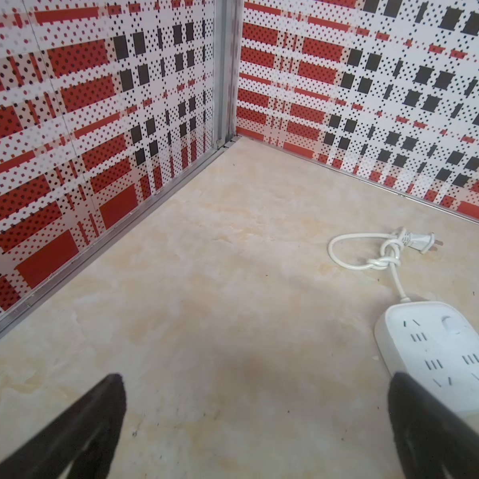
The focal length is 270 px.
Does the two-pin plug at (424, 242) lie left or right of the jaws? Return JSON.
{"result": "right"}
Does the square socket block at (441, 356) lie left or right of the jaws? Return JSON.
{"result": "right"}
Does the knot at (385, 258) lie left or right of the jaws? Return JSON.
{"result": "right"}
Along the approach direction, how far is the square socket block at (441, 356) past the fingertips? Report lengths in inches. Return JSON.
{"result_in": 4.7}
